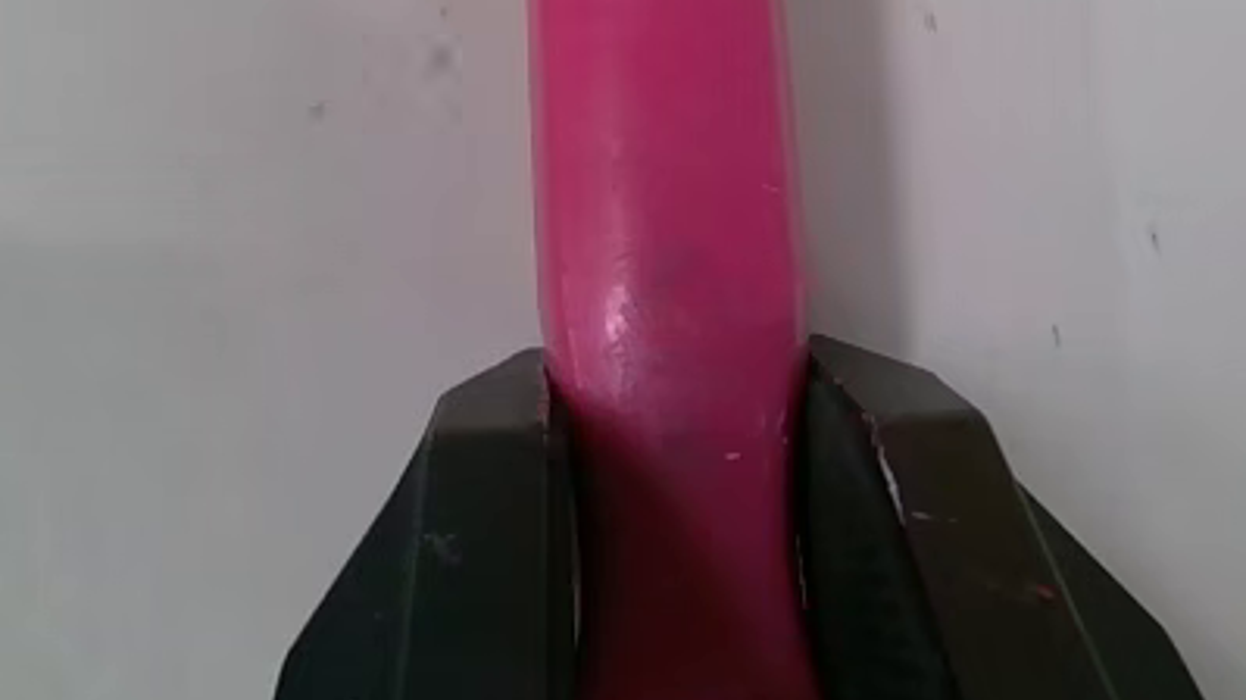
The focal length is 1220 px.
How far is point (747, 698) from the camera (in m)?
0.080
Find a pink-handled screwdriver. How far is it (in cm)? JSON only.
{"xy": [647, 4], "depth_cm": 9.4}
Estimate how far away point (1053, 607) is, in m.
0.065
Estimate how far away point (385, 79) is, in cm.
10.6
